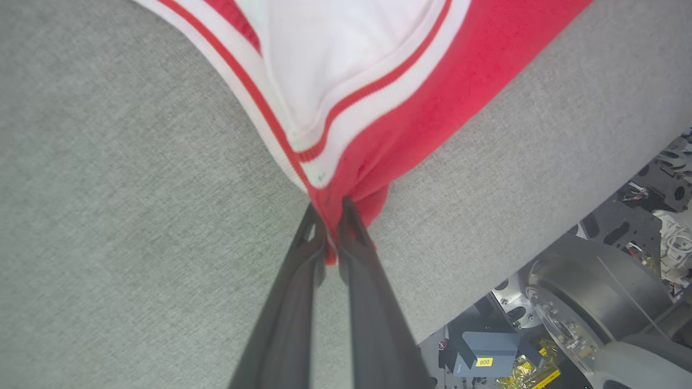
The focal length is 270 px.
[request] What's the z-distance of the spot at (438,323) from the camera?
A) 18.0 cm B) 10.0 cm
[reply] A) 18.0 cm
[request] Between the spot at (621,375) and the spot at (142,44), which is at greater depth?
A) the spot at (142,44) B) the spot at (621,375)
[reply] B) the spot at (621,375)
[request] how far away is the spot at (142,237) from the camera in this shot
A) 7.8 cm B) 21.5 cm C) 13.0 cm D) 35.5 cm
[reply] C) 13.0 cm
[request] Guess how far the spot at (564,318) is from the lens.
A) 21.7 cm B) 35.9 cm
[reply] B) 35.9 cm
